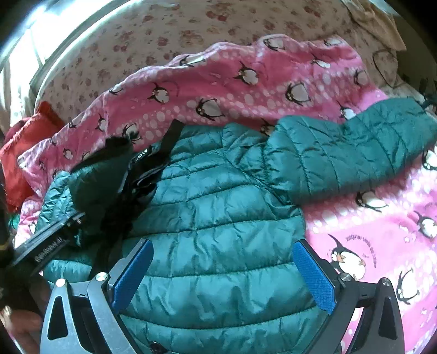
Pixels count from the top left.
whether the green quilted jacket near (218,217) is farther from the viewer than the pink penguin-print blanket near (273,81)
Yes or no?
no
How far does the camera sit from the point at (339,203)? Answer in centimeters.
17.8 centimeters
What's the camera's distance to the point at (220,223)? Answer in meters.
0.167 meters
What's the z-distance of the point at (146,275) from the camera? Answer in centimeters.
14.0 centimeters
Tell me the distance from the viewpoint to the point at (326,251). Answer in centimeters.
14.0 centimeters
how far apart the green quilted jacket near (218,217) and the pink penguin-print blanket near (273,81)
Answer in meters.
0.291 meters
